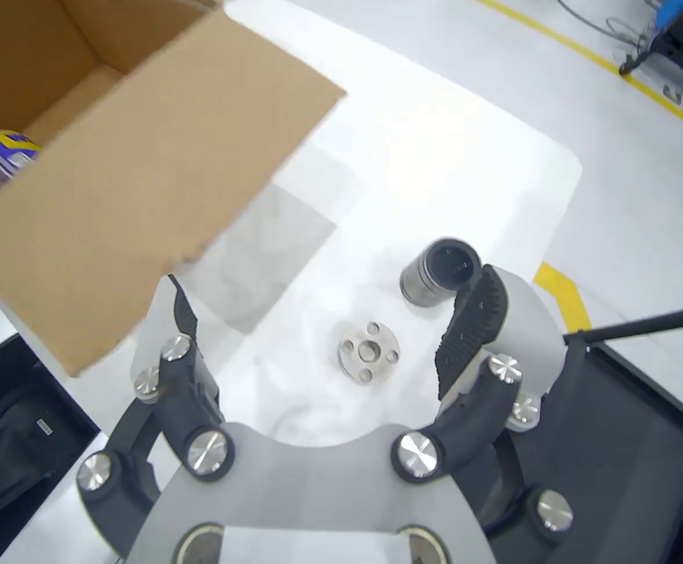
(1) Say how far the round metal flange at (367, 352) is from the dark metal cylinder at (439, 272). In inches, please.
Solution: 4.2in
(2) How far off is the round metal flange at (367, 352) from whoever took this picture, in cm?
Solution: 28.2cm
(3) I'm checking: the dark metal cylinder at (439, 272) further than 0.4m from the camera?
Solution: no
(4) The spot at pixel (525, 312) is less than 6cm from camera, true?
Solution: no
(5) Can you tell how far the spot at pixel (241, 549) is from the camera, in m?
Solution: 0.044m
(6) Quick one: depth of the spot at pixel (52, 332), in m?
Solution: 0.126m
